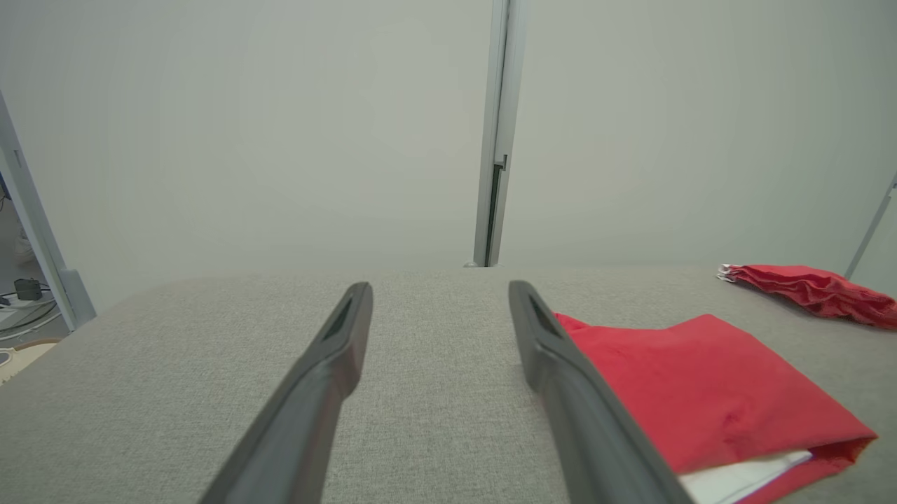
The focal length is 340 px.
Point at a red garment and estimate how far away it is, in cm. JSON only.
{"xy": [814, 288], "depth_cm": 39.8}
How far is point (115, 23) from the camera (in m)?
0.582
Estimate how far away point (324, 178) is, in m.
0.738
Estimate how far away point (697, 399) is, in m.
0.239
